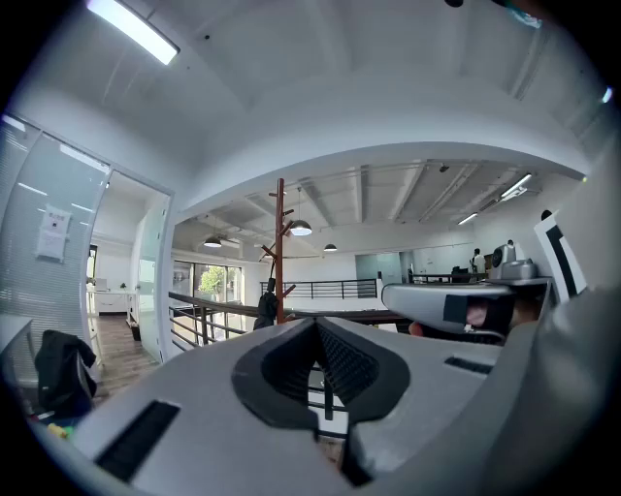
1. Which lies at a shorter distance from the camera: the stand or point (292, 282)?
the stand
